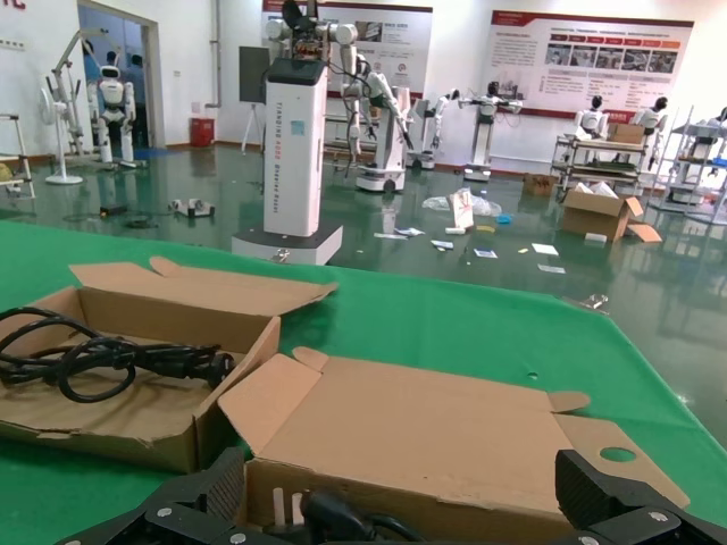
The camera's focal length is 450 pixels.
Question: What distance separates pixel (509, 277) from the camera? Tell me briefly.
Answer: From the viewpoint of this photo, pixel (509, 277) is 3.13 metres away.

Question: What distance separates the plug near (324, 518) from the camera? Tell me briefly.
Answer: From the viewpoint of this photo, the plug near (324, 518) is 0.25 metres away.

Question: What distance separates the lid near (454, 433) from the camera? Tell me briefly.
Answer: From the viewpoint of this photo, the lid near (454, 433) is 0.36 metres away.

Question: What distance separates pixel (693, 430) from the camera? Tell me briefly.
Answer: From the viewpoint of this photo, pixel (693, 430) is 0.43 metres away.

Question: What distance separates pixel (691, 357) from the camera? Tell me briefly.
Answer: From the viewpoint of this photo, pixel (691, 357) is 2.25 metres away.

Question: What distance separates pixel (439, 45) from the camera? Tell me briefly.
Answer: From the viewpoint of this photo, pixel (439, 45) is 6.37 metres away.

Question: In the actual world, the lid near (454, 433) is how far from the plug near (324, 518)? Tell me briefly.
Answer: From the lid near (454, 433) to the plug near (324, 518) it is 0.14 metres.

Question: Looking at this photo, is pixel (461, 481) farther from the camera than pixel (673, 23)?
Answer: No

